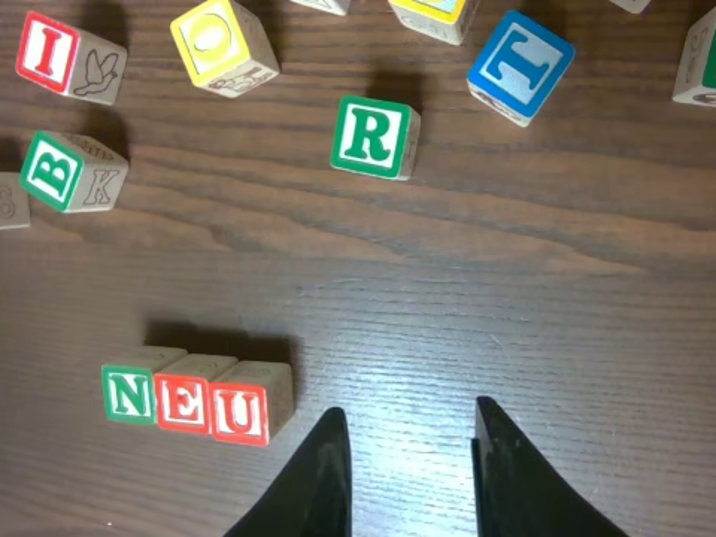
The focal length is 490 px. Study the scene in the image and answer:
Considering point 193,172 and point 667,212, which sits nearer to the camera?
point 667,212

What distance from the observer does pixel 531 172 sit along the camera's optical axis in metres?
0.209

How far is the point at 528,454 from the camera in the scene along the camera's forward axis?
68 millimetres

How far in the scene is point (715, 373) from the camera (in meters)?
0.200

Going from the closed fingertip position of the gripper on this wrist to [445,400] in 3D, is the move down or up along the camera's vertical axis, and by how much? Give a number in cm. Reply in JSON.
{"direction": "down", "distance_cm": 3.1}

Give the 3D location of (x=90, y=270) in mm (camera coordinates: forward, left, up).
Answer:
(283, 150, -1)

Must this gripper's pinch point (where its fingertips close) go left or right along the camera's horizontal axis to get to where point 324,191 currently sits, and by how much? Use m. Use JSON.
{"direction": "left", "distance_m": 0.023}

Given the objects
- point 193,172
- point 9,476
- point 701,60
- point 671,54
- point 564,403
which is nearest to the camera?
point 701,60

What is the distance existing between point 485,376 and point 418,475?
65 millimetres

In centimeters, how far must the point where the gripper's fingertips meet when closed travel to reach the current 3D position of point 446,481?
17.1

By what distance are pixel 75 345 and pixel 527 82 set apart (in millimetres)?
281

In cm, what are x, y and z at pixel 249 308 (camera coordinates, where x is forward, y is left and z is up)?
(25.9, 5.6, -2.1)

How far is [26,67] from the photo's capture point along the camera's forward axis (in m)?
0.237

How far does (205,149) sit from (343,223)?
8.1 centimetres

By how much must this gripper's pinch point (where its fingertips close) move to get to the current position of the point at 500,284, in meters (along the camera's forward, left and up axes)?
(0.126, -0.059, 0.027)

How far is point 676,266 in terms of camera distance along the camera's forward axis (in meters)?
0.198

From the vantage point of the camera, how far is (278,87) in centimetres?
23.5

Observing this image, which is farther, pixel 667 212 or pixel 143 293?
pixel 143 293

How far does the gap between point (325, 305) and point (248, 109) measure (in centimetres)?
10.3

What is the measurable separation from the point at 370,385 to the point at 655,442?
137 millimetres

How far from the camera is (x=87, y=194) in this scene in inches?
9.80

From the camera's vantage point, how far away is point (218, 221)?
0.839ft

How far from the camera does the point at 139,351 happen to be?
0.272 meters

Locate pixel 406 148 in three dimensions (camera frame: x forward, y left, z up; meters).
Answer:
(0.198, -0.020, 0.049)

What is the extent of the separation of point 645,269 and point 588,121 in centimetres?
6.9

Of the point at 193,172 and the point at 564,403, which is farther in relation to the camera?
the point at 193,172

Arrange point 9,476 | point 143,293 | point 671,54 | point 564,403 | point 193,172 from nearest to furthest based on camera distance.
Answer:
point 671,54, point 564,403, point 193,172, point 143,293, point 9,476
